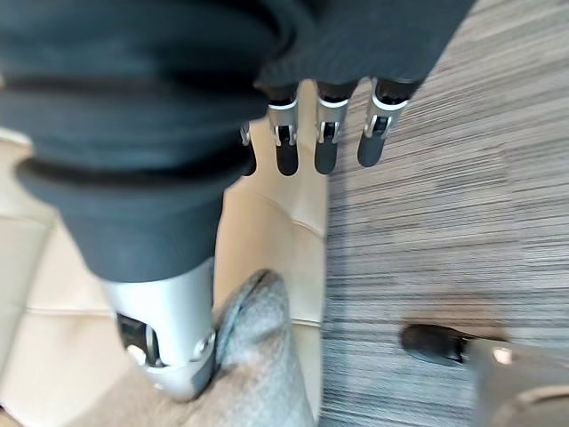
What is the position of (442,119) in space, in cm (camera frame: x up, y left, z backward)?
(24.0, -37.6, -63.3)

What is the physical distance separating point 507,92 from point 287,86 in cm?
72.7

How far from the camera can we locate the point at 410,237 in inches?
22.97

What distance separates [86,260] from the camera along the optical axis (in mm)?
74

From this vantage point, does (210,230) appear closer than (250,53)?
No

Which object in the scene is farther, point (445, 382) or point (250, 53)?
point (445, 382)

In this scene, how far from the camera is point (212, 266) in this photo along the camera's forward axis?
0.308 feet

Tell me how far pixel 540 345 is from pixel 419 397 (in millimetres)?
205

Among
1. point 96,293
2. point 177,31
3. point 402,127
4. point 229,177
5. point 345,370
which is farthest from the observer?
point 402,127

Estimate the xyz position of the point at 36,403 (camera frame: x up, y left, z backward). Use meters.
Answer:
(-0.281, 0.378, -0.439)

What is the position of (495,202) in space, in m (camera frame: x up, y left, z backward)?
(0.046, -0.416, -0.532)

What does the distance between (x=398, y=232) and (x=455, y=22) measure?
0.581 m

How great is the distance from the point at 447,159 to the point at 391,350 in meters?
0.407

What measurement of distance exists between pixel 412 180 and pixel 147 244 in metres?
0.656

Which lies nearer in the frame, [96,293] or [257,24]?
[257,24]

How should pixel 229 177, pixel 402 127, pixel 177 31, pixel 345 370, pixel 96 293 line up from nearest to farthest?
pixel 177 31 < pixel 229 177 < pixel 96 293 < pixel 345 370 < pixel 402 127

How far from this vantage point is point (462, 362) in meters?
0.465

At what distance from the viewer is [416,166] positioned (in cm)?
62.6

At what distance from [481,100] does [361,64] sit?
0.720 meters

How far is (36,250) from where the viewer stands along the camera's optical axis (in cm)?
62.6

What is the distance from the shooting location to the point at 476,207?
54.3 cm

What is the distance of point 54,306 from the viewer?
498mm

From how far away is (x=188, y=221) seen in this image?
65mm
